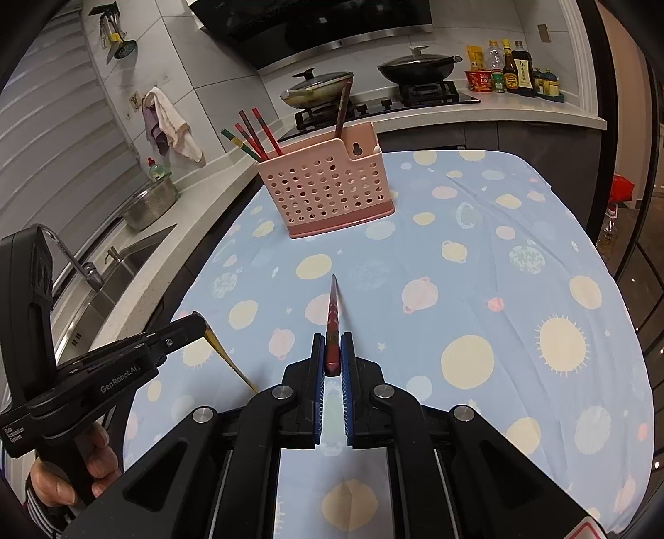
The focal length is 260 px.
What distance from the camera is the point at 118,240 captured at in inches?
29.68

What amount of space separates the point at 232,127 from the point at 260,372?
96.7 centimetres

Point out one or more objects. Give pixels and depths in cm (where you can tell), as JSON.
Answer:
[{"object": "pink perforated utensil holder", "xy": [332, 187], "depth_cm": 36.5}, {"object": "yellow-brown chopstick", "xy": [230, 359]}, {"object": "dark red chopstick", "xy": [333, 319]}]

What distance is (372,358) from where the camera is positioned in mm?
240

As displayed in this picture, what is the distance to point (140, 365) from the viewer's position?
0.318 ft

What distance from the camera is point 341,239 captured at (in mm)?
390

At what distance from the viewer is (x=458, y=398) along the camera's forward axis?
18.4 cm

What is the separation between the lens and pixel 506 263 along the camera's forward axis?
259 millimetres

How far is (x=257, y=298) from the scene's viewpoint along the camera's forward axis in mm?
356

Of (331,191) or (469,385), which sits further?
(331,191)

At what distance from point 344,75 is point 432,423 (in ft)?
3.573

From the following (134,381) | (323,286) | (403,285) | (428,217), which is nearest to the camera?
(134,381)

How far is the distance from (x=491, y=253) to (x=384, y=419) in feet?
0.944

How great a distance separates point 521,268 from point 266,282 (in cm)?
34.7

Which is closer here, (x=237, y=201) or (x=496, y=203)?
(x=496, y=203)

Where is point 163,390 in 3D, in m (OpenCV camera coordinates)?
(-0.244, 0.161, 0.284)

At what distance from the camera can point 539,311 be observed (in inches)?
7.98

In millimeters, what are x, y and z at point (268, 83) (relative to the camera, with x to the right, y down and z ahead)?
(-349, -1043, 1051)
